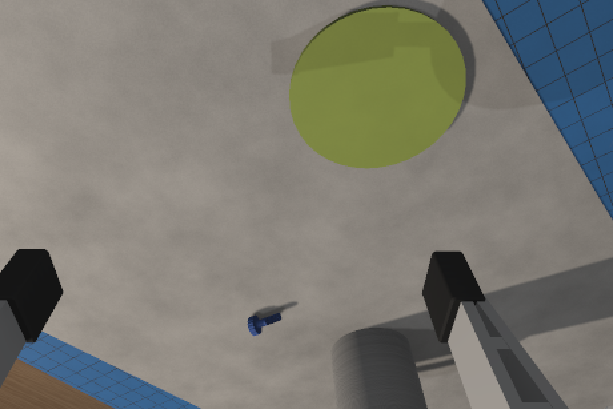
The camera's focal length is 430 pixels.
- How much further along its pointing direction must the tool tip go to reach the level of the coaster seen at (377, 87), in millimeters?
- 128 millimeters
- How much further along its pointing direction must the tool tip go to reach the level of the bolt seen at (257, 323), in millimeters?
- 133 millimeters
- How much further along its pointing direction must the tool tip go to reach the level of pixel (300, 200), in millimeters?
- 136 millimeters
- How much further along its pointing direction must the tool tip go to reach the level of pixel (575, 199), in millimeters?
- 138 millimeters
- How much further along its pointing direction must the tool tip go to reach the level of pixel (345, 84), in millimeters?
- 128 millimeters
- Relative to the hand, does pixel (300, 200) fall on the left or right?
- right
